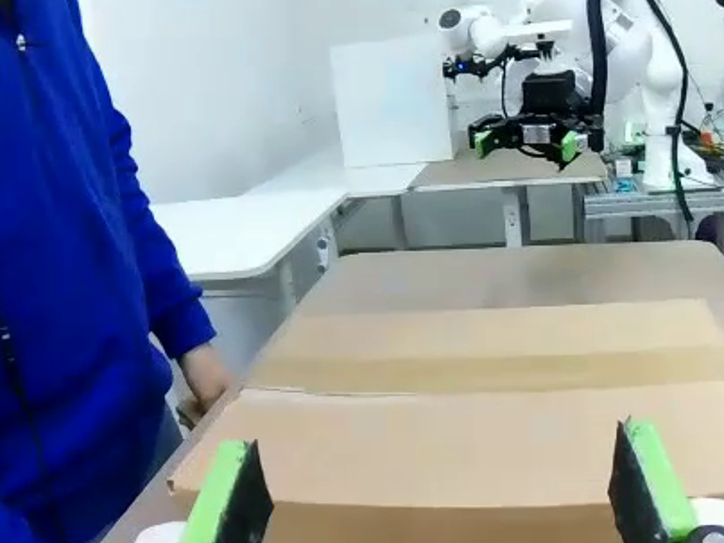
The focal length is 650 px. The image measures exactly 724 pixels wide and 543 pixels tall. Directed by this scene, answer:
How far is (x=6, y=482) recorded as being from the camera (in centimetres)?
46.0

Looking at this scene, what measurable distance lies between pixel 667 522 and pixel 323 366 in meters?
0.403

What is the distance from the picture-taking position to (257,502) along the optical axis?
0.434 ft

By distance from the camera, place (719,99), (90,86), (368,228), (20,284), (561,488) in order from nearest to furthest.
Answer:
(561,488)
(20,284)
(90,86)
(719,99)
(368,228)

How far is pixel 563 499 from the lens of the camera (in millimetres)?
291

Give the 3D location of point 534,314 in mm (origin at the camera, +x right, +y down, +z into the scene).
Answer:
(138, 35, 508)

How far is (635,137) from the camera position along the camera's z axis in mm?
2051

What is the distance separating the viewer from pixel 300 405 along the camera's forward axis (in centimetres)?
41.8

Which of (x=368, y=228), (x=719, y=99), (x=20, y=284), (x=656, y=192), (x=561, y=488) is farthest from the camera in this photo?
(x=368, y=228)

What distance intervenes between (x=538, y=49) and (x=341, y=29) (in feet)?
8.269

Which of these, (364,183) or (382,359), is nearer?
(382,359)

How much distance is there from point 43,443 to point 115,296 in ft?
0.481

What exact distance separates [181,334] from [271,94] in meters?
2.300

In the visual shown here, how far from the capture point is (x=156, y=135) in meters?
2.037

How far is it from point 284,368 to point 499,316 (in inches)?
6.98

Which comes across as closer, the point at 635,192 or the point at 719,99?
the point at 635,192

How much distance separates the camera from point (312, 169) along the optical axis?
2381 millimetres

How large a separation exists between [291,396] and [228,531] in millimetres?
321

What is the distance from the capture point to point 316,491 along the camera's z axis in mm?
328

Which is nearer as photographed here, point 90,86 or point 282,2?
point 90,86

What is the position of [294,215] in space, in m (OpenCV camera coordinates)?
(-0.140, -0.115, 1.346)

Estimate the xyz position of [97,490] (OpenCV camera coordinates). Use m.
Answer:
(-0.245, 0.203, 0.545)

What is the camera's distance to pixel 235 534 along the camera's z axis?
0.117 m
